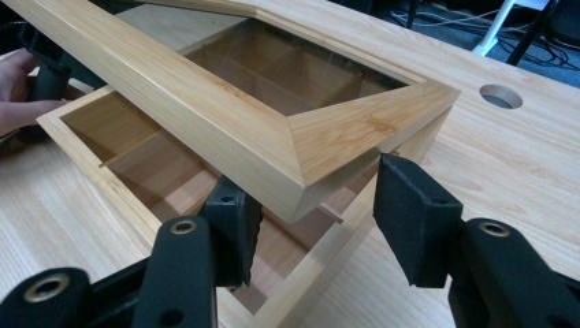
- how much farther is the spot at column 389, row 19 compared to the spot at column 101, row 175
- 1.581 meters
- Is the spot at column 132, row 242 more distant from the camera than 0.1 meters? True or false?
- True
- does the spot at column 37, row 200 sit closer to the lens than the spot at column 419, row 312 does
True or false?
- False
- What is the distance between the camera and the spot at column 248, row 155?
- 0.083 meters
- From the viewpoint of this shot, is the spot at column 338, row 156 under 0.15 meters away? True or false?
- True
